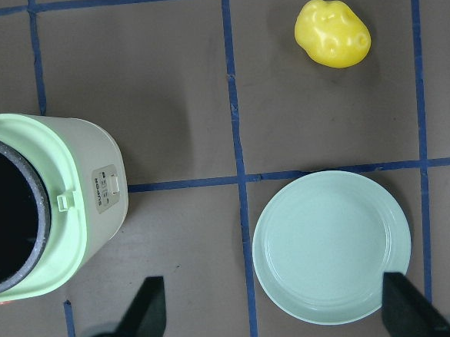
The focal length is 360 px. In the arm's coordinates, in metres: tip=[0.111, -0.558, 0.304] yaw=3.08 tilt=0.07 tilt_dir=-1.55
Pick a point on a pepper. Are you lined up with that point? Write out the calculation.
Pepper: pixel (331, 33)
Spot straight below the gripper: (256, 191)
Error right in the image ≈ 0.089 m
Error up in the image ≈ 0.189 m
Image right, in the arm's axes = (cos(yaw), sin(yaw)) = (cos(3.08), sin(3.08)) = (-0.998, 0.062)
Image up, in the arm's axes = (-sin(yaw), cos(yaw)) = (-0.062, -0.998)
Move = error right · image right + error up · image up = 0.089 · (-0.998, 0.062) + 0.189 · (-0.062, -0.998) = (-0.101, -0.183) m
Goal = tip + move = (0.111, -0.558) + (-0.101, -0.183) = (0.010, -0.741) m
Length of the move = √((-0.101)² + (-0.183)²) = 0.209 m
Lined up (within 0.02 m)? 0.209 ≥ 0.02, so no
